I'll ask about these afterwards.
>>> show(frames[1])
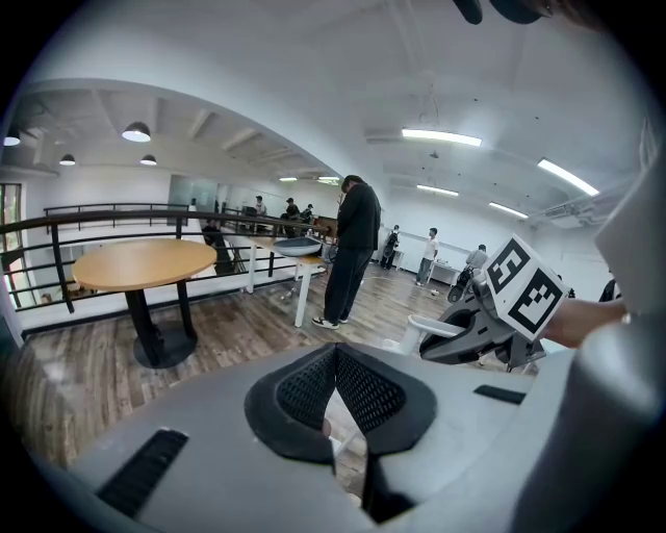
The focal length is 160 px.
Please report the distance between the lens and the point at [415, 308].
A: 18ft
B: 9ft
B

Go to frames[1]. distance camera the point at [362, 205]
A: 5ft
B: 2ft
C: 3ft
A

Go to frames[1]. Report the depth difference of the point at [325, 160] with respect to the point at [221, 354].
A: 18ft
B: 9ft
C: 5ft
C

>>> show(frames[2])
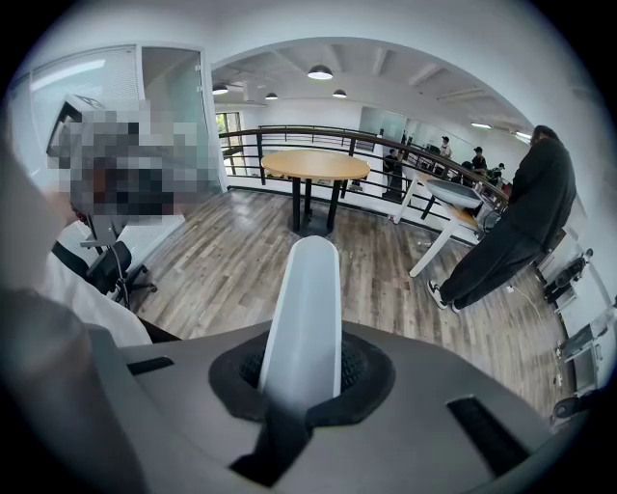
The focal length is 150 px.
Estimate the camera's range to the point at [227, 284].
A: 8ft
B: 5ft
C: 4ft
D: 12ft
C

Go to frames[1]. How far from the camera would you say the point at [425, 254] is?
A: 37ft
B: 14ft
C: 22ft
B

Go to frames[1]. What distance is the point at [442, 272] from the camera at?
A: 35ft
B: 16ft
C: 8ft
B

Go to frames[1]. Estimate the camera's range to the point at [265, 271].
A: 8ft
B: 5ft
A

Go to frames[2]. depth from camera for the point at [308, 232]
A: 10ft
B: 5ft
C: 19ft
B

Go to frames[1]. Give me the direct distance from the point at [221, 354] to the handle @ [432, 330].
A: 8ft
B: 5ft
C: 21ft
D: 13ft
B

